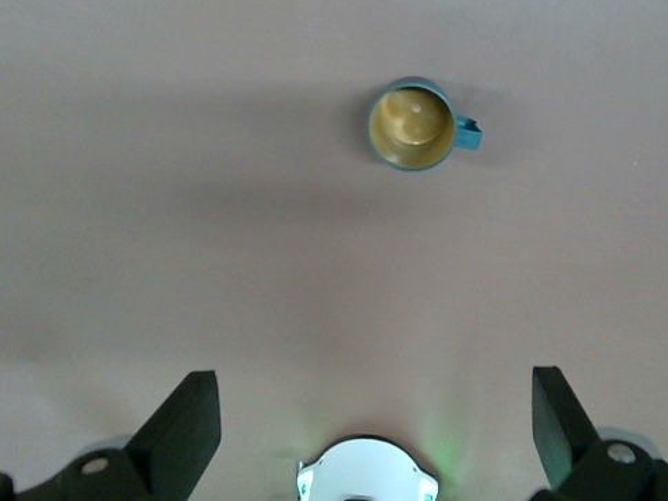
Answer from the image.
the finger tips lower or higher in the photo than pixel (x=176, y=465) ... higher
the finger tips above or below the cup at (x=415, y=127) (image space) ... below
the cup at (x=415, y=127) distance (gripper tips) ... 17 in
